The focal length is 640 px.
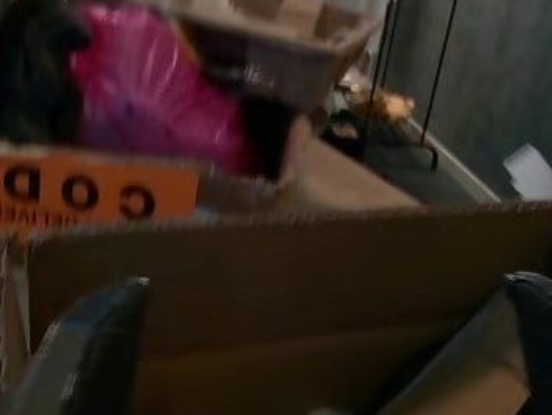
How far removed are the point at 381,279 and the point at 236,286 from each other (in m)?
0.063

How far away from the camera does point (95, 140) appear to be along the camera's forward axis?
0.371 metres

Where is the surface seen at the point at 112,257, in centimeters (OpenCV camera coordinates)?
(-4.7, 1.4, 18.3)

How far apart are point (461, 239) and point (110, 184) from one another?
0.175 m

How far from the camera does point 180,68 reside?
0.397 metres

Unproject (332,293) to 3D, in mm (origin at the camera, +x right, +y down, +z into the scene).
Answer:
(21, 32, 239)

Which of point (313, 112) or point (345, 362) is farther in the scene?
point (313, 112)

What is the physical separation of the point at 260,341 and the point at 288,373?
2.2 centimetres

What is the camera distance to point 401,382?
26.7 cm

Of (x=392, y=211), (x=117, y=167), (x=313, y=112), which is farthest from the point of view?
(x=313, y=112)

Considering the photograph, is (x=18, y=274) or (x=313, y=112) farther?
(x=313, y=112)

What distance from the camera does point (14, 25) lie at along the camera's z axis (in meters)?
0.339

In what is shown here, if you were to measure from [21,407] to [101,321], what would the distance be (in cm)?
1.9

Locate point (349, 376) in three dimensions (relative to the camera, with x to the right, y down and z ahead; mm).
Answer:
(30, 69, 260)

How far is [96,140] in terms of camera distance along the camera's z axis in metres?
0.372

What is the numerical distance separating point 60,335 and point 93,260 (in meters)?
0.100

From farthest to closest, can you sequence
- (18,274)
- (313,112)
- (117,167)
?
(313,112) → (117,167) → (18,274)

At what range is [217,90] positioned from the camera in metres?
0.427

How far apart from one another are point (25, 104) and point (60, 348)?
0.933 ft

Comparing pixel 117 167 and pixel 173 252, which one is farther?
pixel 117 167

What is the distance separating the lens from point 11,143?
326 millimetres

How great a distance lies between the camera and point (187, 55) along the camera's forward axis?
1.334 ft

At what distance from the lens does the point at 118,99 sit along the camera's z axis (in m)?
0.369
